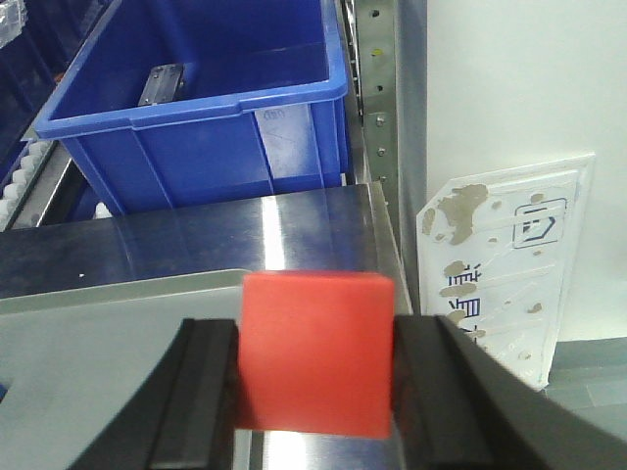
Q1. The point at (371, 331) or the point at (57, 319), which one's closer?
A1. the point at (371, 331)

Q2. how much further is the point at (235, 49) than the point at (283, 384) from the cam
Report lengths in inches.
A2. around 31.7 inches

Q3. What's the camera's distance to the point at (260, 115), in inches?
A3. around 20.7 inches

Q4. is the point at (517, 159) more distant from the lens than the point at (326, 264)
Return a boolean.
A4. true

